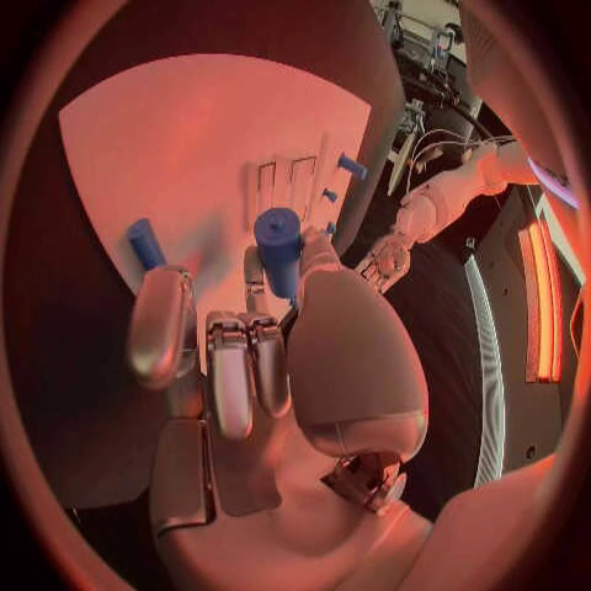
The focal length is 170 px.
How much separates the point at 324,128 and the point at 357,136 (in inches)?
5.02

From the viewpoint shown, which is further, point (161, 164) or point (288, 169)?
point (288, 169)

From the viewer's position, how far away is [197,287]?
14.0 centimetres

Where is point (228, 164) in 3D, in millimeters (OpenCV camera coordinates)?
(-48, -77, 104)

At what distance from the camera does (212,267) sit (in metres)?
0.145

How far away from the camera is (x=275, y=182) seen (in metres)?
0.134

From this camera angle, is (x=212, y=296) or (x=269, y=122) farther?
(x=212, y=296)

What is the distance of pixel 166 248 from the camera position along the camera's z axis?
97 mm

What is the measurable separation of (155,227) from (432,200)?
0.532 metres

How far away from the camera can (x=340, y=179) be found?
0.270 m

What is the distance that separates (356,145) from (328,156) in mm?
116

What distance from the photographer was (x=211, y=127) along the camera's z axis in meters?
0.078

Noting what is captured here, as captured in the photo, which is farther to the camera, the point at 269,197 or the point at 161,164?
the point at 269,197

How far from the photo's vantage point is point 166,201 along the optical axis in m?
0.081

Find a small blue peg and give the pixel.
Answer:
[280, 243]

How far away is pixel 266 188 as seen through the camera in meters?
0.131

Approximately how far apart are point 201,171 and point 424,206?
467mm

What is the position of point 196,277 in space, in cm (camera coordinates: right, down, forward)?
(-8.6, -1.1, 13.4)
